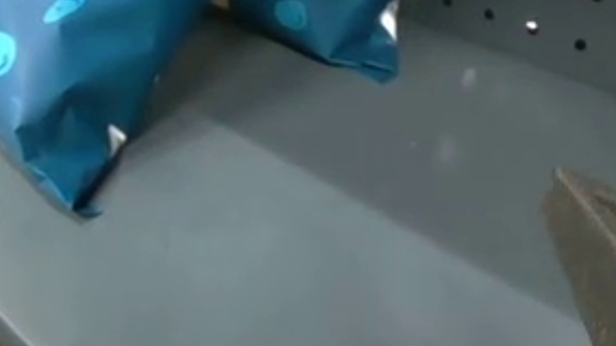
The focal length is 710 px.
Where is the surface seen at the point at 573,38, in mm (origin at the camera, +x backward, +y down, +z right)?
(-386, -68, 133)

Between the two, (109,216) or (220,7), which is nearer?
(109,216)

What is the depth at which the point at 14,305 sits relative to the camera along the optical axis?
0.754 feet

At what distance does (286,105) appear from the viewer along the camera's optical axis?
0.34 metres

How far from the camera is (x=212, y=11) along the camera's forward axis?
0.41 metres

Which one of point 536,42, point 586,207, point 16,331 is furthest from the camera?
point 536,42

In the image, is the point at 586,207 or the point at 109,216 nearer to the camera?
the point at 586,207

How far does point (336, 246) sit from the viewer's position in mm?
267

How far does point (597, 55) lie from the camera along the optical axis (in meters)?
0.38

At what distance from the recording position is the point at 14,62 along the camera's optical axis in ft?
0.87

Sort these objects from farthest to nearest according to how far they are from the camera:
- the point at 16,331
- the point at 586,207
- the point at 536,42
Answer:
the point at 536,42, the point at 16,331, the point at 586,207

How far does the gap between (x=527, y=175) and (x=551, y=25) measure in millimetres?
117

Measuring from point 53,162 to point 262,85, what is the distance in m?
0.12

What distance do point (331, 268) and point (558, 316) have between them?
0.253 feet

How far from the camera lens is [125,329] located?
0.23 meters

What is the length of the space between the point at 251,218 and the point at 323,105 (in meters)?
0.08

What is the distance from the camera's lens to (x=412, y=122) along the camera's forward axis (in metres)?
0.33

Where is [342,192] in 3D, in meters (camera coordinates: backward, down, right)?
(-0.291, 0.008, 0.013)

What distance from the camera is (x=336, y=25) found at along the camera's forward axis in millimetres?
384

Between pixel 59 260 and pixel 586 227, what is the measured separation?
0.19 meters

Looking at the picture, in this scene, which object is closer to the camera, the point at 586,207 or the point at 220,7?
the point at 586,207

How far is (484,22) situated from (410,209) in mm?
165

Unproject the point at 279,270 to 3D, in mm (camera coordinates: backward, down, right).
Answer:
(-255, 35, -11)
